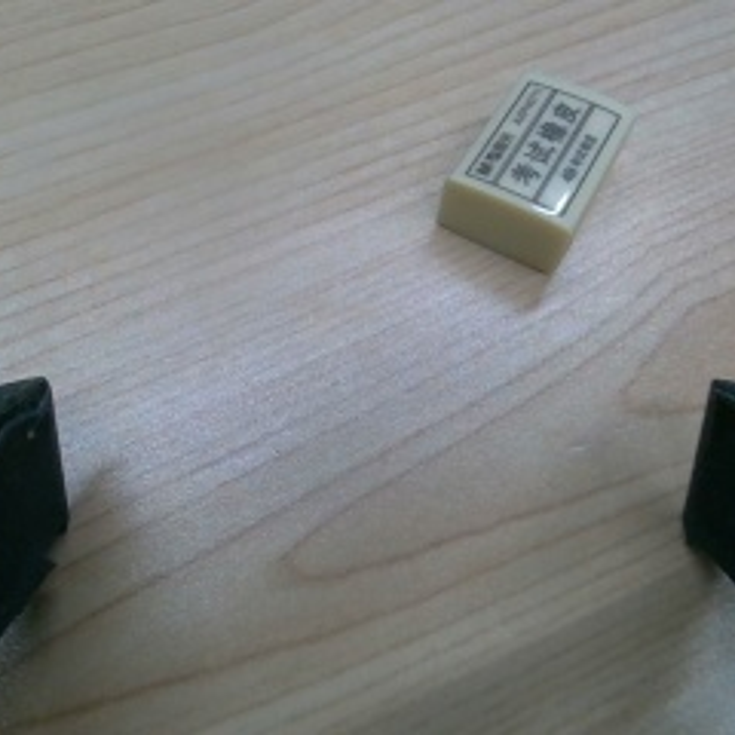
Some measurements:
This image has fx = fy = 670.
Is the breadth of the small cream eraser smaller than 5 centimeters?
Yes
